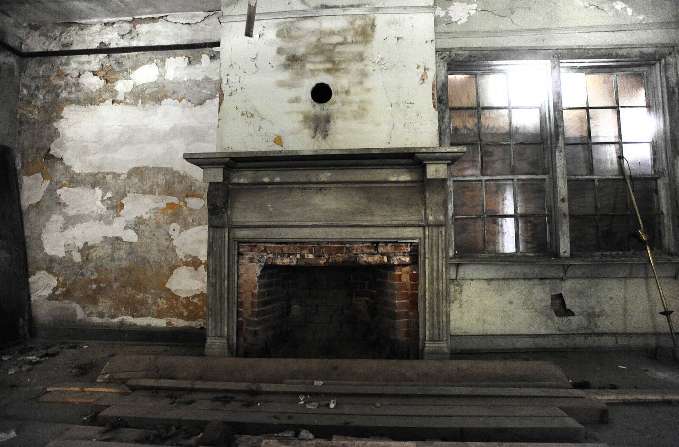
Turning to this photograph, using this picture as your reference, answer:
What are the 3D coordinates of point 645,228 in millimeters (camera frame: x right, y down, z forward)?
(2795, 42, 2947)

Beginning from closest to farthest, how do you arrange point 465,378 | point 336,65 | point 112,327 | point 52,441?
1. point 52,441
2. point 465,378
3. point 336,65
4. point 112,327

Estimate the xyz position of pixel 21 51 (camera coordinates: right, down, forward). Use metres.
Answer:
(-3.46, -1.87, 3.51)

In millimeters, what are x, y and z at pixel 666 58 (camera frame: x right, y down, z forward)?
(2955, -1491, 2922)

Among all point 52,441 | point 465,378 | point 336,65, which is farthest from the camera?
point 336,65

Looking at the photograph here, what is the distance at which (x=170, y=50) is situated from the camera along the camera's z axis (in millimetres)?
3334

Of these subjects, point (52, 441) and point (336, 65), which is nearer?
point (52, 441)

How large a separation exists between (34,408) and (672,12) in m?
5.96

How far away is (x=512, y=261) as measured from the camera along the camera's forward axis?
277 cm

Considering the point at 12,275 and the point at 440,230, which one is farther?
the point at 12,275

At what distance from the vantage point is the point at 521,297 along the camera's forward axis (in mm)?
2807

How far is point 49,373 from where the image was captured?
103 inches

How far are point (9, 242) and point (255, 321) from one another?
2872 millimetres

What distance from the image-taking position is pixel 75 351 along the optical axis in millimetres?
3066

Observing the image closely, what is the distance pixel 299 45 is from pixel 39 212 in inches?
127

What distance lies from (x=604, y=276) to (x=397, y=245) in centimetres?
189

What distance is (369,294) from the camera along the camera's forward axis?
2.94 m

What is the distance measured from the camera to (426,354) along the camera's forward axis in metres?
2.35

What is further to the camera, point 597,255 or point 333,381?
point 597,255

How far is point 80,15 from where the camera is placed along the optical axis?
340 cm

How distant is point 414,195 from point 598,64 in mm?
2304

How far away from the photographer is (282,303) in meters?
2.93

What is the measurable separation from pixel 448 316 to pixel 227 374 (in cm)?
161
